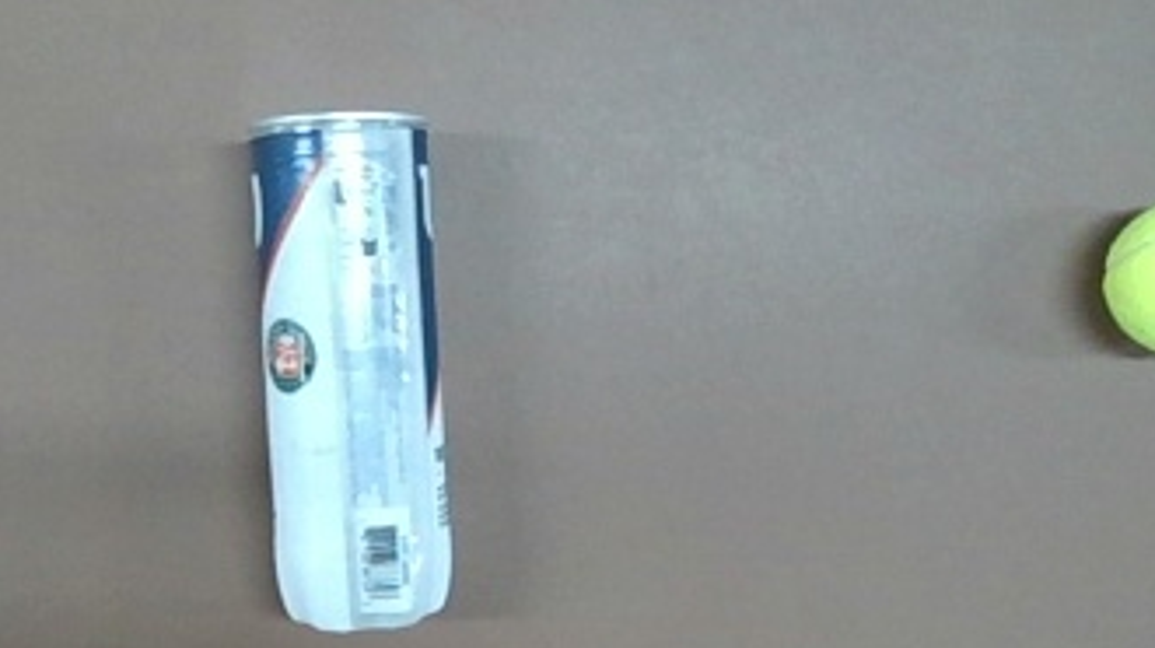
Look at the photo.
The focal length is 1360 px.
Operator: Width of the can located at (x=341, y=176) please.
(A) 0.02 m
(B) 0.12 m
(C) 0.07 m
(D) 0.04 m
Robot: C
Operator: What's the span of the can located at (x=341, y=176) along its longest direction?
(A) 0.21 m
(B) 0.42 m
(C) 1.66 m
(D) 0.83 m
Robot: A
